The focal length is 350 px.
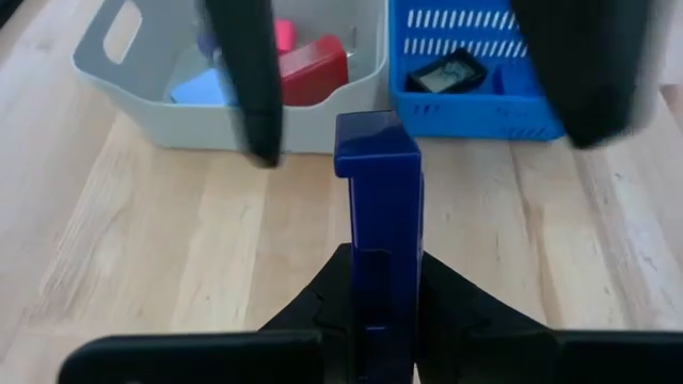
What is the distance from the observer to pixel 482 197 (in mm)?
253

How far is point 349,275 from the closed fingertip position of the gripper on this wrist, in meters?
0.030

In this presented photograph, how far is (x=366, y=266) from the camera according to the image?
0.228 ft

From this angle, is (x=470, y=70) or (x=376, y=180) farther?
(x=470, y=70)

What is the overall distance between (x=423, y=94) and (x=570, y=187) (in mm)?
134

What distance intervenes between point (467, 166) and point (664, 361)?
0.241m

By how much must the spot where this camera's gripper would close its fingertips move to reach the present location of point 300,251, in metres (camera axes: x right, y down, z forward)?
(-0.040, 0.019, 0.126)

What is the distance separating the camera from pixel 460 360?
0.060 metres

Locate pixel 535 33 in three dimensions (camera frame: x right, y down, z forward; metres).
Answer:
(0.037, -0.032, 0.067)

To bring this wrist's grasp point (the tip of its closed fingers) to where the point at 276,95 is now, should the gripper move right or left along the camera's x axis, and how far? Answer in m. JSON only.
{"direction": "left", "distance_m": 0.020}

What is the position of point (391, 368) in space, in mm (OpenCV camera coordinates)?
(11, 41, 81)

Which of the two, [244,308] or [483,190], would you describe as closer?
[244,308]

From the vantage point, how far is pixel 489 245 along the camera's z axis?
0.236 meters

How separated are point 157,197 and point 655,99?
41.8cm

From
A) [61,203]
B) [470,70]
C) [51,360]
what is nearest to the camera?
[51,360]

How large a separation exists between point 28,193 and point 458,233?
32.1cm

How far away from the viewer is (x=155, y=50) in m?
0.285

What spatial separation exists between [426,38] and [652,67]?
21.1 cm

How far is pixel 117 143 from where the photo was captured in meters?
0.281

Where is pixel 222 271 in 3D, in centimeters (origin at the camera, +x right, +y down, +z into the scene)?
(-8.1, 5.1, 23.0)

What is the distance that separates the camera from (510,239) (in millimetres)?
237

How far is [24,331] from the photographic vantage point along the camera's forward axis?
21.4 cm

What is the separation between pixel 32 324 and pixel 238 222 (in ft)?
0.457

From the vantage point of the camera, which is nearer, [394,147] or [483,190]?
[394,147]

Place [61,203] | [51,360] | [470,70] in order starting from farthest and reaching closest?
[470,70] → [61,203] → [51,360]

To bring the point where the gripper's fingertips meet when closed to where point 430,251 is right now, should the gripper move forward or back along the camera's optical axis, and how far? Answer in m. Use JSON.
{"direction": "forward", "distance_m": 0.125}

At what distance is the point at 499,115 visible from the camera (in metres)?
0.242
